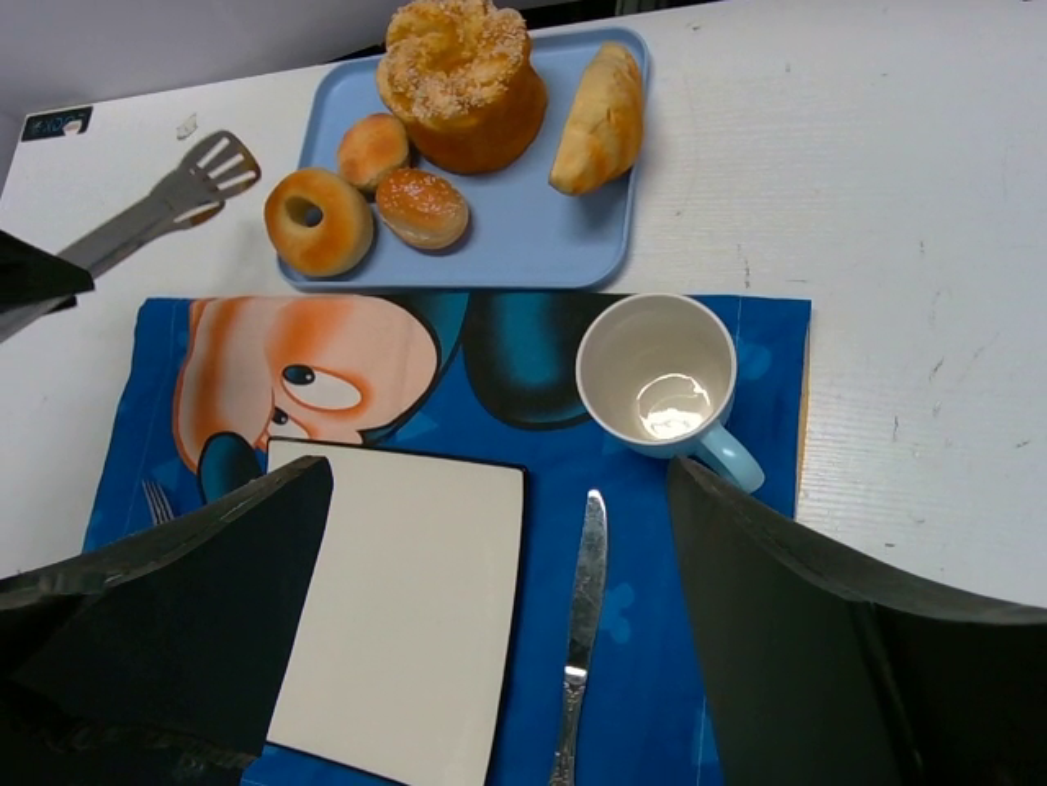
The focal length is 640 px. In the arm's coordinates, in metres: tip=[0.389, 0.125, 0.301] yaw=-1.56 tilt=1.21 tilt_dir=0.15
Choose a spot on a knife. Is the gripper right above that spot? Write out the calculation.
Knife: at (591, 573)
Where the gripper would land: (661, 552)
Gap right in the picture ≈ -0.045 m
Gap up in the picture ≈ -0.013 m
Picture right, in the arm's axes = (cos(yaw), sin(yaw)) = (cos(-1.56), sin(-1.56)) = (0.011, -1.000)
Picture up, in the arm's axes = (-sin(yaw), cos(yaw)) = (1.000, 0.011)
Move = gap right × picture right + gap up × picture up = -0.045 × (0.011, -1.000) + (-0.013) × (1.000, 0.011) = (-0.013, 0.045) m
Target = tip + move = (0.389, 0.125) + (-0.013, 0.045) = (0.376, 0.170) m
Distance to move = √((-0.013)² + 0.045²) = 0.047 m
Lined up (within 0.02 m)? 0.047 ≥ 0.02, so no
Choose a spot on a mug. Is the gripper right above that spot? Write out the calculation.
Mug: at (656, 364)
Where the gripper would land: (661, 552)
Gap right in the picture ≈ 0.006 m
Gap up in the picture ≈ 0.114 m
Picture right, in the arm's axes = (cos(yaw), sin(yaw)) = (cos(-1.56), sin(-1.56)) = (0.011, -1.000)
Picture up, in the arm's axes = (-sin(yaw), cos(yaw)) = (1.000, 0.011)
Move = gap right × picture right + gap up × picture up = 0.006 × (0.011, -1.000) + 0.114 × (1.000, 0.011) = (0.114, -0.005) m
Target = tip + move = (0.389, 0.125) + (0.114, -0.005) = (0.503, 0.120) m
Distance to move = √(0.114² + (-0.005)²) = 0.114 m
Lined up (within 0.02 m)? 0.114 ≥ 0.02, so no
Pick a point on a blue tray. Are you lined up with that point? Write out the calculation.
Blue tray: at (532, 238)
Where the gripper would land: (661, 552)
Gap right in the picture ≈ -0.084 m
Gap up in the picture ≈ 0.234 m
Picture right, in the arm's axes = (cos(yaw), sin(yaw)) = (cos(-1.56), sin(-1.56)) = (0.011, -1.000)
Picture up, in the arm's axes = (-sin(yaw), cos(yaw)) = (1.000, 0.011)
Move = gap right × picture right + gap up × picture up = -0.084 × (0.011, -1.000) + 0.234 × (1.000, 0.011) = (0.233, 0.087) m
Target = tip + move = (0.389, 0.125) + (0.233, 0.087) = (0.622, 0.212) m
Distance to move = √(0.233² + 0.087²) = 0.249 m
Lined up (within 0.02 m)? 0.249 ≥ 0.02, so no
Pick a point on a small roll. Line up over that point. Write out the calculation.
Small roll: at (314, 197)
Where the gripper would land: (661, 552)
Gap right in the picture ≈ -0.252 m
Gap up in the picture ≈ 0.276 m
Picture right, in the arm's axes = (cos(yaw), sin(yaw)) = (cos(-1.56), sin(-1.56)) = (0.011, -1.000)
Picture up, in the arm's axes = (-sin(yaw), cos(yaw)) = (1.000, 0.011)
Move = gap right × picture right + gap up × picture up = -0.252 × (0.011, -1.000) + 0.276 × (1.000, 0.011) = (0.273, 0.255) m
Target = tip + move = (0.389, 0.125) + (0.273, 0.255) = (0.662, 0.380) m
Distance to move = √(0.273² + 0.255²) = 0.374 m
Already lined up (within 0.02 m)? 0.374 ≥ 0.02, so no
